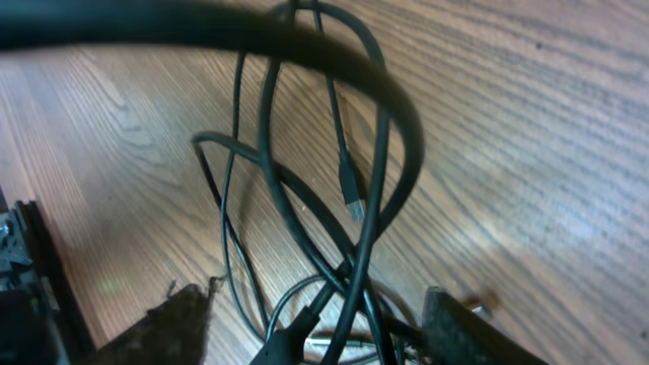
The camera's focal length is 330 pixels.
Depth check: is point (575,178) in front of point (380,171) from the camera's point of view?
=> yes
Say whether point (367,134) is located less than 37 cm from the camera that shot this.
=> yes
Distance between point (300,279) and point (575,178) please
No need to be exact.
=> They're about 18 cm apart.
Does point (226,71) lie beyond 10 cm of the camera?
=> yes
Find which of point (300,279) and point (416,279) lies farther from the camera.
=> It would be point (300,279).
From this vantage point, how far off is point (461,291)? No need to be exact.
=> The depth is 19 cm.
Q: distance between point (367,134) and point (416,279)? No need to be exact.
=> 10 cm or so.
